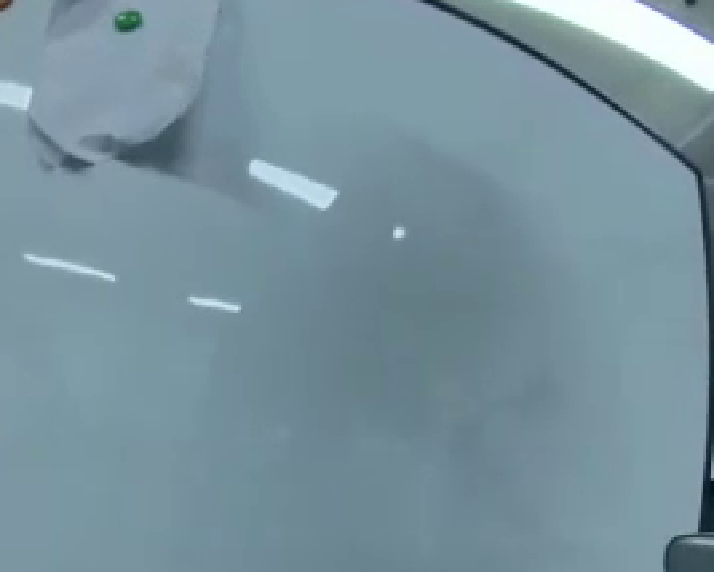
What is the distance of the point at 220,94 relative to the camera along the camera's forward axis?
1.374ft

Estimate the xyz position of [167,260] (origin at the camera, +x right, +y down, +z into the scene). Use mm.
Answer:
(-160, -28, 346)

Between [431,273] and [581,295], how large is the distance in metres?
0.202

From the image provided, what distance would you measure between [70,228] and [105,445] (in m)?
0.189

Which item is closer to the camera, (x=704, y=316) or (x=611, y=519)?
(x=611, y=519)

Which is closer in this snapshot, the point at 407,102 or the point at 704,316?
the point at 407,102

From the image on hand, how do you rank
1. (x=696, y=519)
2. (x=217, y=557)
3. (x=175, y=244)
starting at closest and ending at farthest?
(x=217, y=557), (x=175, y=244), (x=696, y=519)

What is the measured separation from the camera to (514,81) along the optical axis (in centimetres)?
55.4

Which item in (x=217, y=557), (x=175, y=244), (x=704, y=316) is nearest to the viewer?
(x=217, y=557)

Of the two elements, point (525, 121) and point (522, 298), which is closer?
point (522, 298)

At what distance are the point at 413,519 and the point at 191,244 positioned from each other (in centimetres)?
31.3

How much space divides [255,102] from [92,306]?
0.815ft

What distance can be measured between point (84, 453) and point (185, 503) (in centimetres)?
9.2

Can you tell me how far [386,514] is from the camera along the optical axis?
1.020 ft

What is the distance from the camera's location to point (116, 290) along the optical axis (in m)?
0.327

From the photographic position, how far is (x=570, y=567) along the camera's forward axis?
332 mm

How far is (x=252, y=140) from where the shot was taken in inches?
16.08

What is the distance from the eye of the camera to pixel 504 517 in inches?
13.24

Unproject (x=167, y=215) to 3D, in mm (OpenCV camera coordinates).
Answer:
(-164, -68, 361)

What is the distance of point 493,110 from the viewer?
1.696ft

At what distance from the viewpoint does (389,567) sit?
293 millimetres

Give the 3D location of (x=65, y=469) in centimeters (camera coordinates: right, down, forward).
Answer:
(-23.6, 12.4, 26.5)

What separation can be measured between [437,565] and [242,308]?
0.961 feet
